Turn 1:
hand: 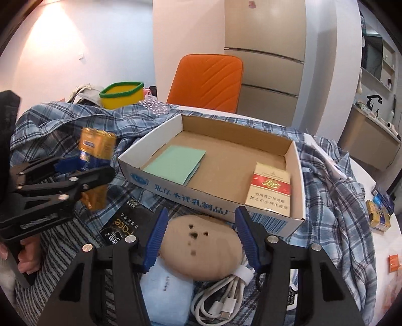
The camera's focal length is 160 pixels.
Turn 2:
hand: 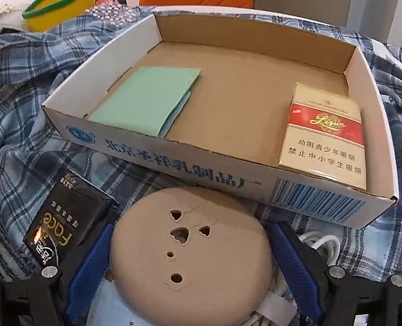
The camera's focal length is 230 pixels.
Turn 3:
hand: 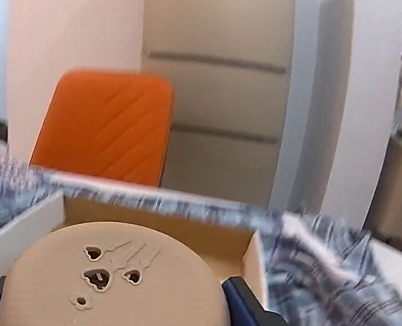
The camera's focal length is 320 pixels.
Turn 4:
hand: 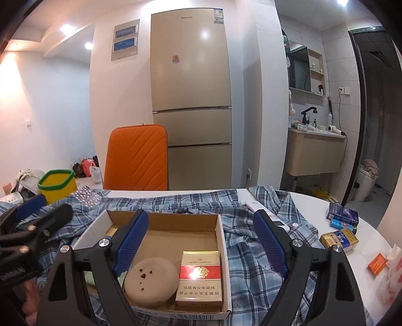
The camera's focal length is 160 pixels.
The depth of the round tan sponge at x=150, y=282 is 16 cm.
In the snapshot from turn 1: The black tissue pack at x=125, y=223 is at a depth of 15 cm.
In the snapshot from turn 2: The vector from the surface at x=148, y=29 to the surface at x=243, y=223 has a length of 24 cm.
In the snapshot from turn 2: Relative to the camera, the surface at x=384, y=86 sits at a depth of 18 cm.
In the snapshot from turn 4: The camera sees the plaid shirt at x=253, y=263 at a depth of 19 cm.
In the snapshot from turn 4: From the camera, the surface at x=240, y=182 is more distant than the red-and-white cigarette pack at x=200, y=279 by 154 cm.
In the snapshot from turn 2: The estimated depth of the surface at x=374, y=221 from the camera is 12 cm.
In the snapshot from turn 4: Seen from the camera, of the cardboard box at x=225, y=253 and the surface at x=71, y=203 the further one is the surface at x=71, y=203.
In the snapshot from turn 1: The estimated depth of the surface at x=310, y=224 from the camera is 16 cm.
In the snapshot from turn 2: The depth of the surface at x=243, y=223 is 11 cm.
